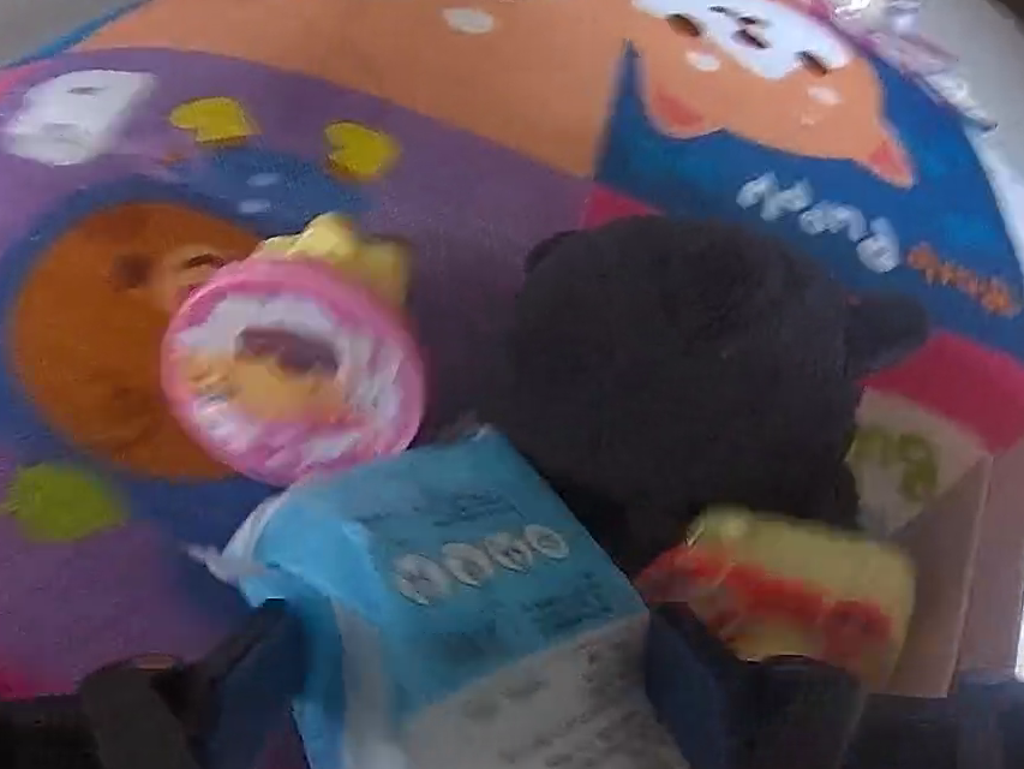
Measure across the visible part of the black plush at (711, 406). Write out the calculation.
Real size ≈ 7.7 cm
Endpoints: (511, 328), (847, 460)
Apparent size = √((847 − 511)² + (460 − 328)²) = 361 px
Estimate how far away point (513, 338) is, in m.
0.192
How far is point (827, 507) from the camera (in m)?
0.179
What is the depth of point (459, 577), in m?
0.123
